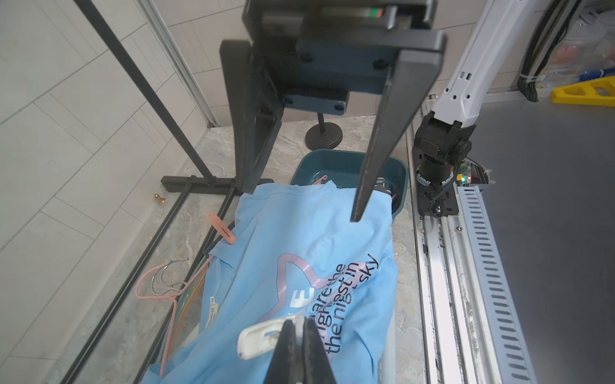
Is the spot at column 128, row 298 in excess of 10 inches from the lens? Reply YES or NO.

YES

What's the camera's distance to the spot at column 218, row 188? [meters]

0.601 meters

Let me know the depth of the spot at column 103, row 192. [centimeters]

53.0 centimeters

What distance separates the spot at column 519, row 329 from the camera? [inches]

12.9 inches

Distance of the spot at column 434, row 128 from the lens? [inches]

16.6 inches

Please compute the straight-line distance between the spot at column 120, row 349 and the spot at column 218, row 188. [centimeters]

38.0 centimeters

